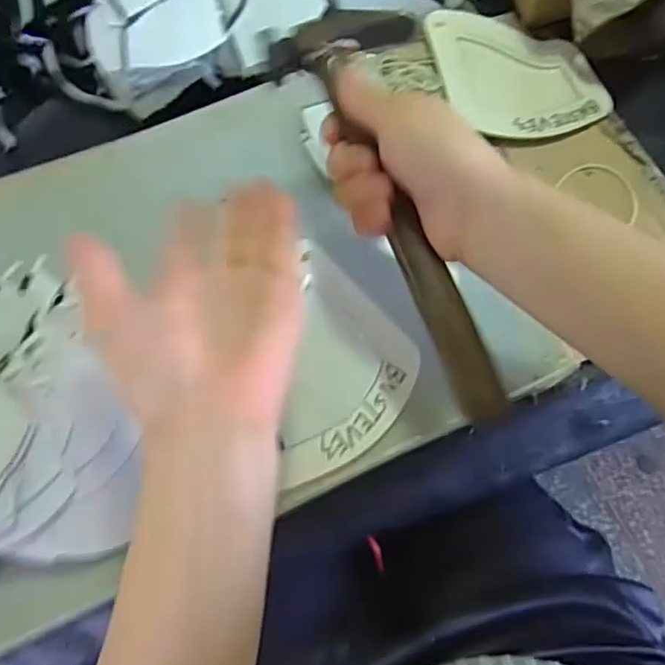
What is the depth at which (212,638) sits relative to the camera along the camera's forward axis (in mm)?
244

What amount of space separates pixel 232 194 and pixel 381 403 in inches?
5.80

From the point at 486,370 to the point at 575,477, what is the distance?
2.972 feet

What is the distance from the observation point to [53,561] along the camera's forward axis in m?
0.319

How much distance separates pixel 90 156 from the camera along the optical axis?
0.423m

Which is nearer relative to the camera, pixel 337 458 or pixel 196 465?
pixel 196 465

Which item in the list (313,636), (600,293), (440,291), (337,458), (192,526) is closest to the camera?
(192,526)

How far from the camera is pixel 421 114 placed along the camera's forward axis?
0.283 metres

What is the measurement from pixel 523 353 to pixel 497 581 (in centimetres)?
24.3

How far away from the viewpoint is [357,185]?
0.310 meters

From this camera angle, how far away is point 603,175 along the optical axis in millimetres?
432

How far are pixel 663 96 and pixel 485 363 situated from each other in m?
0.350

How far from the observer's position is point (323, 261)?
384 mm

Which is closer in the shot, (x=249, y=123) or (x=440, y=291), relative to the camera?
(x=440, y=291)

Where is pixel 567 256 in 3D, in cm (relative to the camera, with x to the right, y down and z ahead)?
(10.5, -3.4, 26.7)

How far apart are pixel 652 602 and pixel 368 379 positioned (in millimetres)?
324

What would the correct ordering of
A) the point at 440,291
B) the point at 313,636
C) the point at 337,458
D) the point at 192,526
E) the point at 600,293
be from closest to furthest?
1. the point at 192,526
2. the point at 600,293
3. the point at 440,291
4. the point at 337,458
5. the point at 313,636

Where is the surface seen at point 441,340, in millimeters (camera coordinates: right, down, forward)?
(54, 4, 293)

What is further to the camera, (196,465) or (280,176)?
(280,176)

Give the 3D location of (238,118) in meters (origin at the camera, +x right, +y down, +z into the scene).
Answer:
(-0.072, -0.163, 0.452)

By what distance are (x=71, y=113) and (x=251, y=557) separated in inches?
16.73

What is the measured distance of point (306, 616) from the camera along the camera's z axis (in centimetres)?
43.6

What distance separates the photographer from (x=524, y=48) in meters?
0.474
